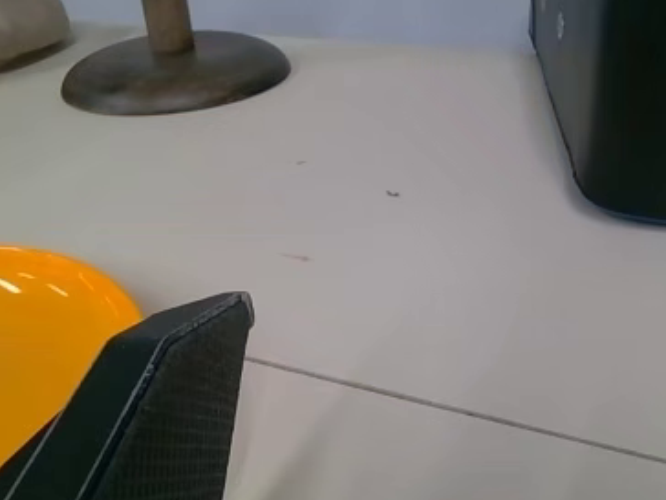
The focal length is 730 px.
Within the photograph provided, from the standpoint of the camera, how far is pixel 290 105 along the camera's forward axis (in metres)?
0.491

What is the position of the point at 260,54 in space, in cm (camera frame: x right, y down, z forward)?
(-5.4, -14.9, 56.2)

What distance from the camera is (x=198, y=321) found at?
0.085m

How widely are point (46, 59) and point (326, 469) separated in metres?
0.530

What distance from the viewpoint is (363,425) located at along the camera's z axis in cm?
21.8

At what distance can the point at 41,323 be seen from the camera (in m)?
0.265

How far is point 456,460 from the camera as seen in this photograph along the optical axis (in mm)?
202

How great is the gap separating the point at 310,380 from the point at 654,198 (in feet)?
0.597

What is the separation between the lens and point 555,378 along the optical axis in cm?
23.2

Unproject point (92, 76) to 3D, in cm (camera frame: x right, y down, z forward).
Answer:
(-16.5, -12.0, 51.7)

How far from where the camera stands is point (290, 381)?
238 mm

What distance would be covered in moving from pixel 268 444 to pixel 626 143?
202 mm

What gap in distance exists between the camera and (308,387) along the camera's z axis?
0.773 feet

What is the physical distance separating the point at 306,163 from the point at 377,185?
0.165ft

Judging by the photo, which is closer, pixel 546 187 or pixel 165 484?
pixel 165 484

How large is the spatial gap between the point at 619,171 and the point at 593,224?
0.027 metres

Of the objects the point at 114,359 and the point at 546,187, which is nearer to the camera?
the point at 114,359

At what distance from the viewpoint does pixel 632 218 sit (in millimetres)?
324

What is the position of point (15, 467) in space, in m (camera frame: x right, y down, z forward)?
(-0.028, 0.019, 0.065)

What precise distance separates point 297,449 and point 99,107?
13.86 inches
